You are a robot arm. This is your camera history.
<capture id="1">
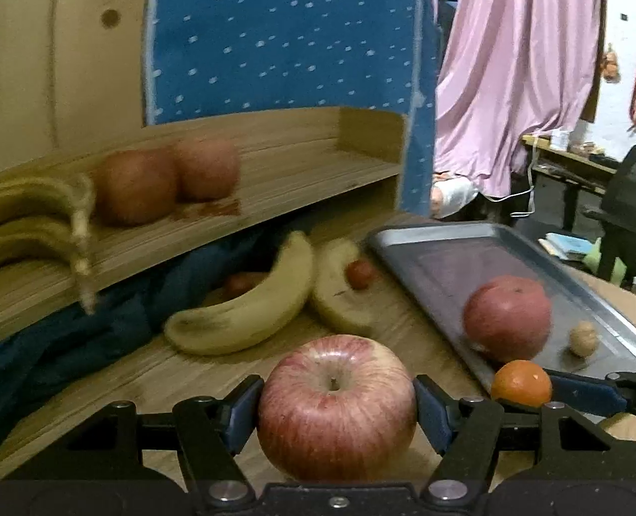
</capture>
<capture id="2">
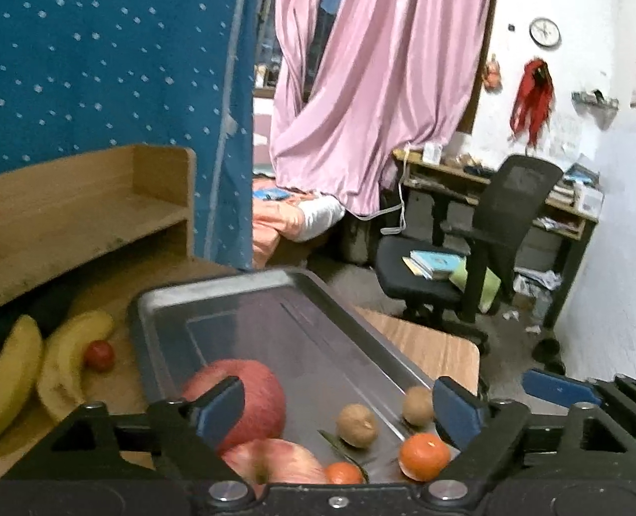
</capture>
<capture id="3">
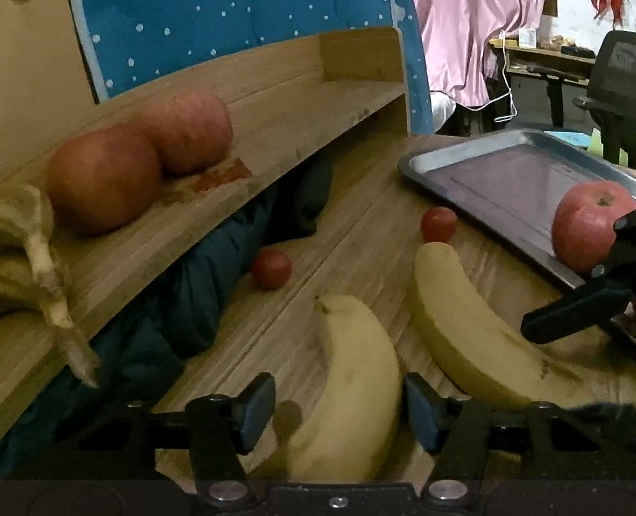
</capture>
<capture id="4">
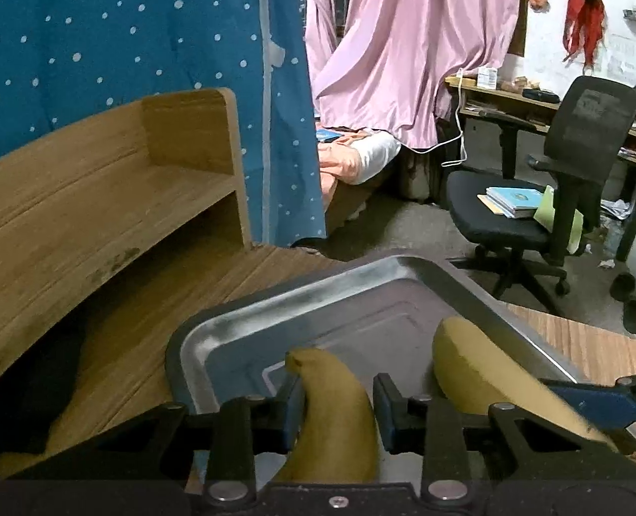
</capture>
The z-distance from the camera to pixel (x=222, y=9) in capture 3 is 30 centimetres.
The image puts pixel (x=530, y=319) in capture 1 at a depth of 22 centimetres.
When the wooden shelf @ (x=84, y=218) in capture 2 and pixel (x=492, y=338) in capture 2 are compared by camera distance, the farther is pixel (x=492, y=338) in capture 2.
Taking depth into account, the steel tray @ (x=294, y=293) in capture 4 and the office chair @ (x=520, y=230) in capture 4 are 91 centimetres apart.
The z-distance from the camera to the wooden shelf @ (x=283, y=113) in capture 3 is 33 centimetres.
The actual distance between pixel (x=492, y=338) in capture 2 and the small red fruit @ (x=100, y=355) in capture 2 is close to 183 centimetres.
